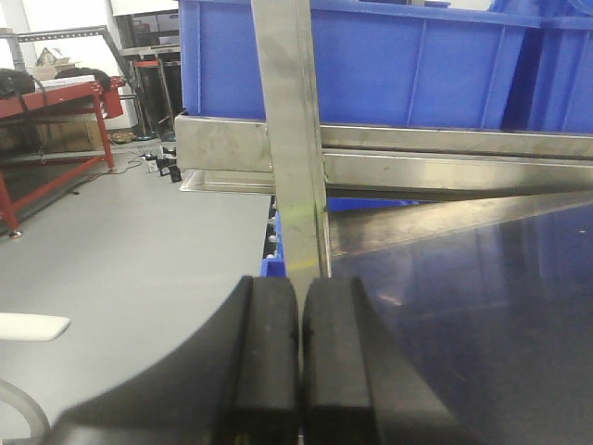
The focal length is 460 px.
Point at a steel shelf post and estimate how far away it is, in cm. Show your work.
Pixel: (295, 139)
Endpoints: (272, 155), (321, 149)
Apparent size = √((321 − 272)² + (155 − 149)²) = 49 px
Real size ≈ 6.0 cm
Distance = focal length × real size / apparent size = 460 × 6.0 / 49 = 56.3 cm
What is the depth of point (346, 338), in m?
0.087
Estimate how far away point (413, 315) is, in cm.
37.3
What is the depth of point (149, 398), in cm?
6.6
